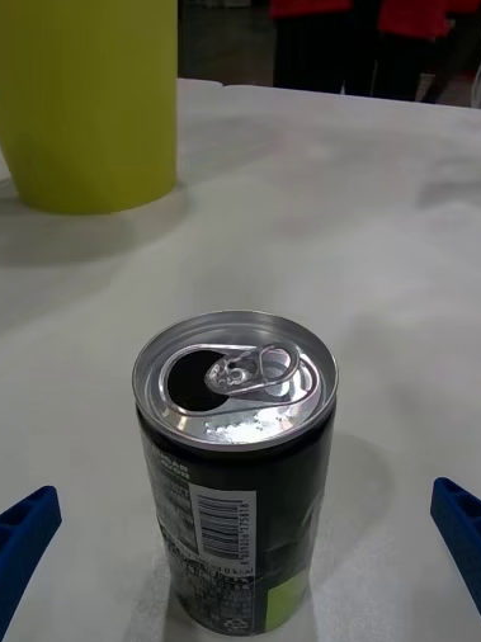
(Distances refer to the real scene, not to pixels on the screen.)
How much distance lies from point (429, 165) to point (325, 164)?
116mm

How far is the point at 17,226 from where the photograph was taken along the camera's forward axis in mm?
442

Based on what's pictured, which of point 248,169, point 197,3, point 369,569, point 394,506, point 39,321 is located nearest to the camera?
point 369,569

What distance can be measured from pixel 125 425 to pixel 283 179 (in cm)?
35.8

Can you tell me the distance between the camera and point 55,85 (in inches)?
15.50

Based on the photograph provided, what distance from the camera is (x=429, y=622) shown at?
0.170 m

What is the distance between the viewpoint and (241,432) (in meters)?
0.113

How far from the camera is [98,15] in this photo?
373 mm

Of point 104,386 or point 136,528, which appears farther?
point 104,386

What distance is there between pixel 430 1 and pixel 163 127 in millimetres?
1192

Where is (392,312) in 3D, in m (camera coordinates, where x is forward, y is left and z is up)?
(0.329, -0.101, 0.005)

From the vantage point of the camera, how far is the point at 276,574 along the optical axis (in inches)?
5.65

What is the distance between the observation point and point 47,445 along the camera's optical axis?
0.240 meters

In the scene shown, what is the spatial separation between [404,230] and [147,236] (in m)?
0.217

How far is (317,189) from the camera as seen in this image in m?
0.505

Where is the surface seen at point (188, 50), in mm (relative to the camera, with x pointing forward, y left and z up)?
(4471, 447, 2337)

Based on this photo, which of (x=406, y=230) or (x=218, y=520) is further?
(x=406, y=230)
